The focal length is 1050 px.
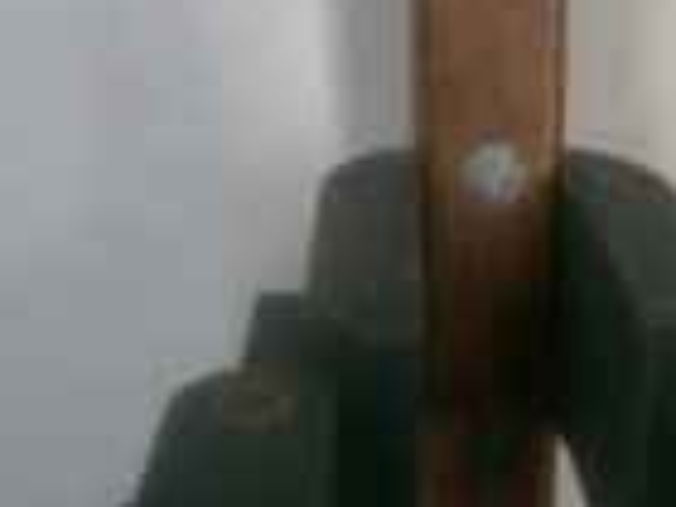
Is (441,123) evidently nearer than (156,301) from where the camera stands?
Yes

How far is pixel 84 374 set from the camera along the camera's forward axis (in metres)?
0.131

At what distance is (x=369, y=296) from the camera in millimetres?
76

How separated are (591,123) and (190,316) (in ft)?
0.179

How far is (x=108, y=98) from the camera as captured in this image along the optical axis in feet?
0.425

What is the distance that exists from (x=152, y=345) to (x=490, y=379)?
53 millimetres

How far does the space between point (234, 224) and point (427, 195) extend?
4.6cm

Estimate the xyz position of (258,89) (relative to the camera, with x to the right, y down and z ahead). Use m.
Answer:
(-0.010, -0.020, 0.129)

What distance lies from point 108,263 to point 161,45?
0.090ft

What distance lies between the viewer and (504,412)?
0.302 feet

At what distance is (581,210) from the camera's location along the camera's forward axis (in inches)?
3.39

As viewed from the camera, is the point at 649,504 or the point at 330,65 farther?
the point at 330,65

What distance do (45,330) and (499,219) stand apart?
0.066 meters

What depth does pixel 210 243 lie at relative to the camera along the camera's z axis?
130 millimetres

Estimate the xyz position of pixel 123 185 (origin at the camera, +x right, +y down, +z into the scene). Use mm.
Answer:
(-26, -8, 130)

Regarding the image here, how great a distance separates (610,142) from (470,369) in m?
0.049

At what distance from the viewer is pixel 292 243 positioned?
0.130 metres

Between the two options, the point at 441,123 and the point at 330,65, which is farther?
the point at 330,65

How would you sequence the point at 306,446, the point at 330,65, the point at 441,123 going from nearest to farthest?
the point at 306,446 → the point at 441,123 → the point at 330,65

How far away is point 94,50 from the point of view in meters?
0.129

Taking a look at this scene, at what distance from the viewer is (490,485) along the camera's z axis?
0.305 feet

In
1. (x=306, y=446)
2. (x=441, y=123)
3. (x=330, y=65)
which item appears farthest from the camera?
(x=330, y=65)

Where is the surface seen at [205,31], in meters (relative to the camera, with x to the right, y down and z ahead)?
(-0.016, -0.028, 0.129)
